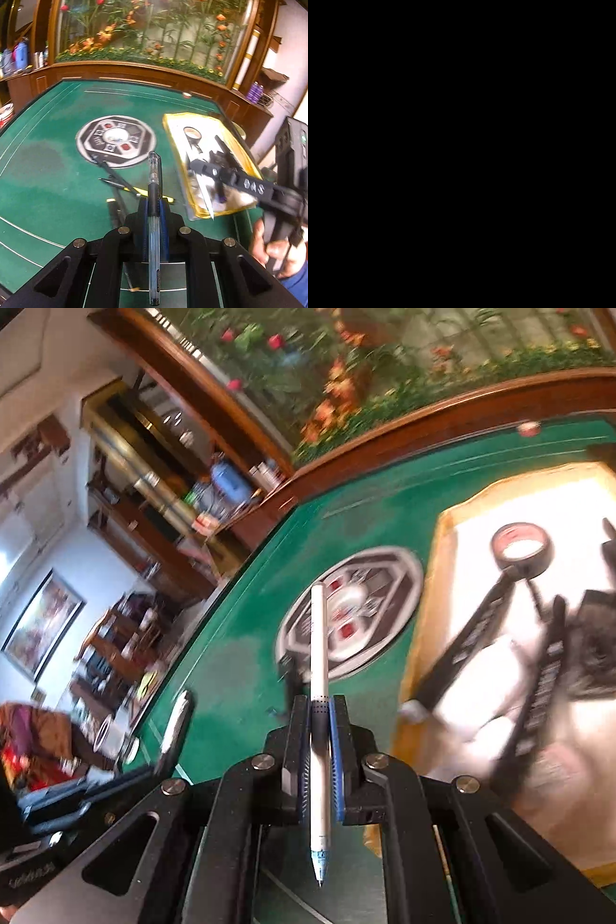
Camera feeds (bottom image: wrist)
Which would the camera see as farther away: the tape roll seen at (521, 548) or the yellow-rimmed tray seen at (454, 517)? yellow-rimmed tray
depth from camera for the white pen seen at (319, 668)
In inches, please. 5.3
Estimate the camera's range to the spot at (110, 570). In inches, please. 160.3
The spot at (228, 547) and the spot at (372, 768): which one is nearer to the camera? spot at (372, 768)
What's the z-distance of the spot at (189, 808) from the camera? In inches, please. 2.5
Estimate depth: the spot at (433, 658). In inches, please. 7.0
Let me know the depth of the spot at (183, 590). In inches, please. 154.5
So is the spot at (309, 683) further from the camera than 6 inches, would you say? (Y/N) Y
